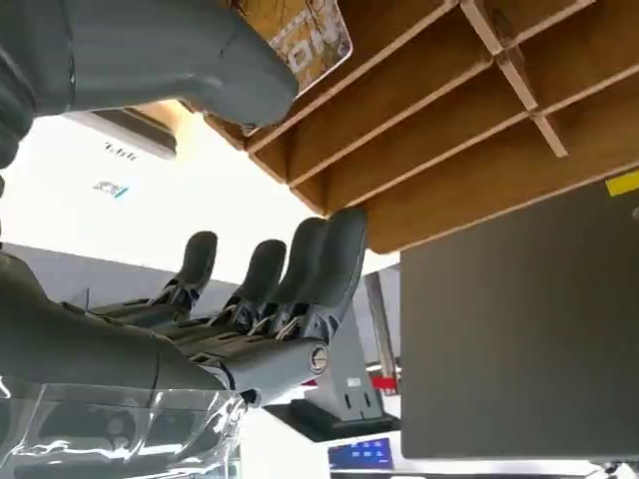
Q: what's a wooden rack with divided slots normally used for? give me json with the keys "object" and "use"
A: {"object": "wooden rack with slots", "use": "holding and sorting items in separate compartments"}
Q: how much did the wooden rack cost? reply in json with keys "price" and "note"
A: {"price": null, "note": "can't tell the price from a photo"}
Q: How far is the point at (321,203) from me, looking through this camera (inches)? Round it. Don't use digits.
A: Eight inches
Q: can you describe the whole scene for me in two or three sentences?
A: a dark grey robotic hand reaches in from the left, with clear plastic wrapped around part of it, and it's up near a brown wooden rack split into slots. a big plain grey panel fills the right side. behind the hand there's a bright white area and some blurry equipment, including a small blue screen near the bottom.
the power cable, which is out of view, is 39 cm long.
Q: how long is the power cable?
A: the power cable is 39 cm long.
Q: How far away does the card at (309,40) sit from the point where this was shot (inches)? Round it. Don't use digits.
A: Six inches
